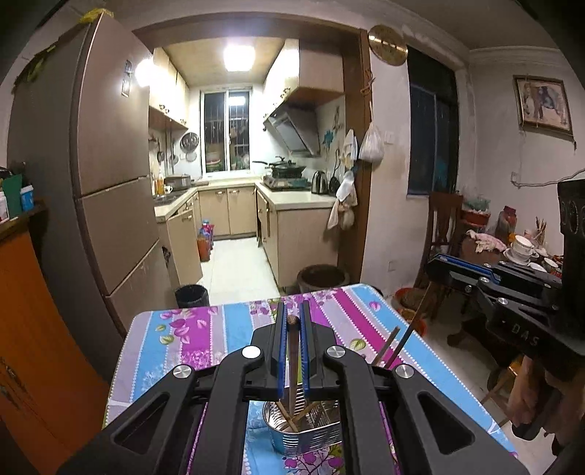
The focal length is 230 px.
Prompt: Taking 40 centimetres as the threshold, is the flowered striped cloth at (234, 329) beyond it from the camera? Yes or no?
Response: Yes

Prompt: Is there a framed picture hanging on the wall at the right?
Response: Yes, there is.

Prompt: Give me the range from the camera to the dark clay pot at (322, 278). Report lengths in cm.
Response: That's 180.1 centimetres.

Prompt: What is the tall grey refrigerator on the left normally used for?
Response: It is used for keeping food and drinks cold.

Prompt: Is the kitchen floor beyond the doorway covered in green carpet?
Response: No, it is pale and smooth.

